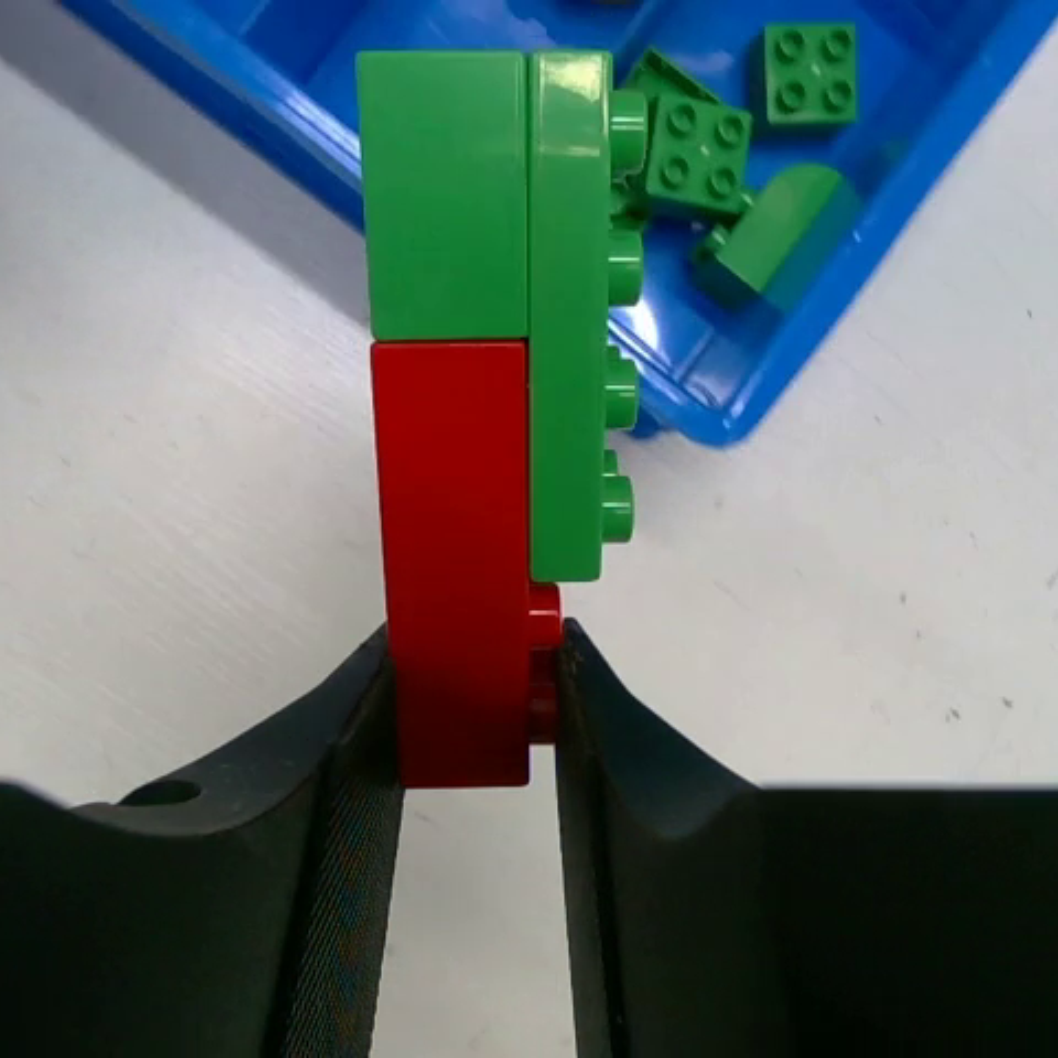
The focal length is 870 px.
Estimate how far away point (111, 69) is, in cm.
28.5
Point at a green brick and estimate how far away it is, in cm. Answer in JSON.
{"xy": [444, 131], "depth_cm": 9.6}
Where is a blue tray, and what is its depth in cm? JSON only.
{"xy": [263, 65], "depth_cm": 21.0}
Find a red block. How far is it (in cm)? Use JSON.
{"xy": [468, 616], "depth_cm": 11.4}
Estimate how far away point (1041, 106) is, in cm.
31.9
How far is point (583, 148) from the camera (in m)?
0.098
